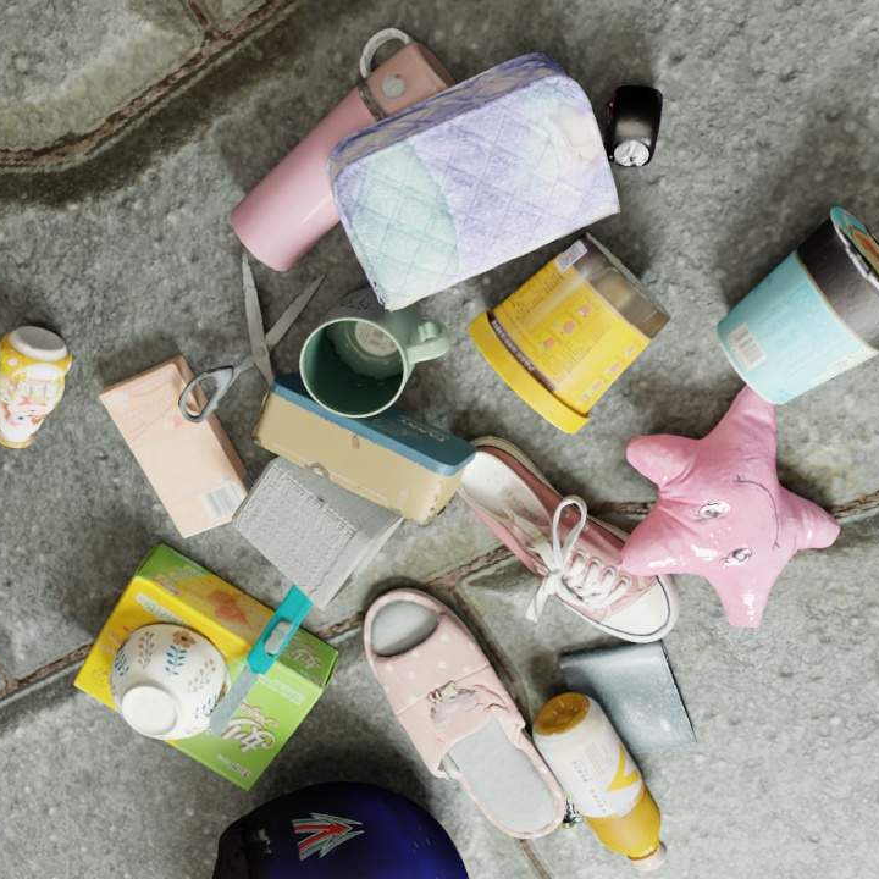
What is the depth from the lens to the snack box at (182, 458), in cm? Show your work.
Opposite edges: (140, 373), (223, 524)
True size parallel to the image plane ≈ 15.7 cm
Apparent size = sqrt((223 - 140)^2 + (524 - 373)^2) = 172 px
Focal length ≈ 1120 px
Depth = focal length * true size / apparent size = 1120 * 15.7 / 172 = 102.2 cm
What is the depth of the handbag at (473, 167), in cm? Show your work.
Opposite edges: (346, 236), (597, 120)
True size parallel to the image plane ≈ 20.1 cm
Apparent size = sqrt((597 - 346)^2 + (236 - 120)^2) = 277 px
Depth = focal length * true size / apparent size = 1120 * 20.1 / 277 = 81.3 cm
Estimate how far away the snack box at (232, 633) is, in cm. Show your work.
Opposite edges: (116, 604), (304, 719)
True size parallel to the image plane ≈ 21.5 cm
Apparent size = sqrt((304 - 116)^2 + (719 - 604)^2) = 220 px
Depth = focal length * true size / apparent size = 1120 * 21.5 / 220 = 109.5 cm
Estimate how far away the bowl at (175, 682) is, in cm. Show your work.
Opposite edges: (109, 682), (225, 682)
True size parallel to the image plane ≈ 10.7 cm
Apparent size = 225 - 109 = 116 px
Depth = focal length * true size / apparent size = 1120 * 10.7 / 116 = 103.3 cm
